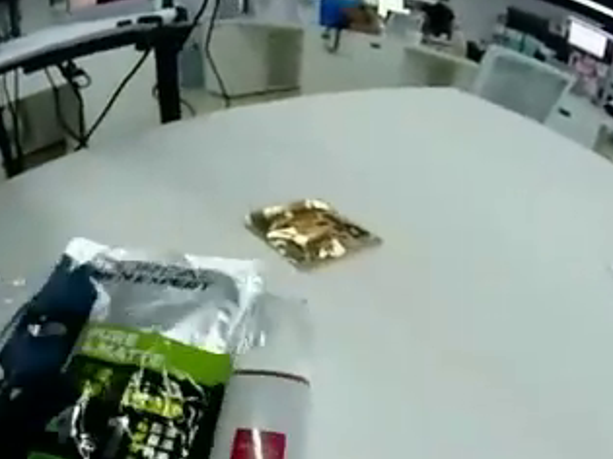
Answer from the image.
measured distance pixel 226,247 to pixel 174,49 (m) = 0.475
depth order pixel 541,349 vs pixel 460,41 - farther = pixel 460,41
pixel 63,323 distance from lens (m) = 0.154
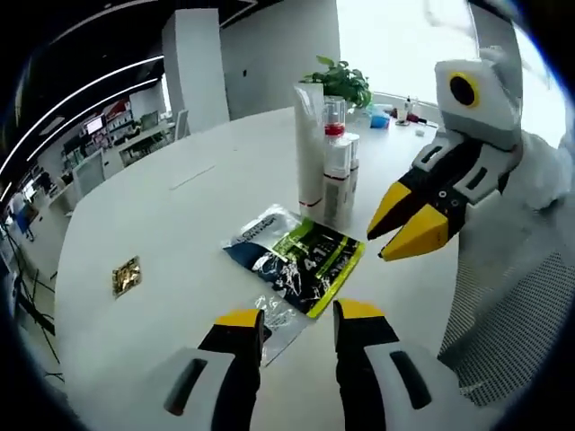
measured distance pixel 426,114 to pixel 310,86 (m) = 2.320
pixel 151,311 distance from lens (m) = 0.168
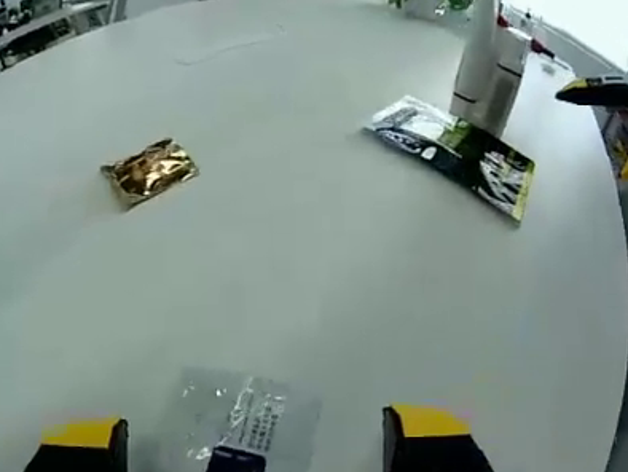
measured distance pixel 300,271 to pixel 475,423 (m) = 0.123
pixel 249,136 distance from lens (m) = 0.267
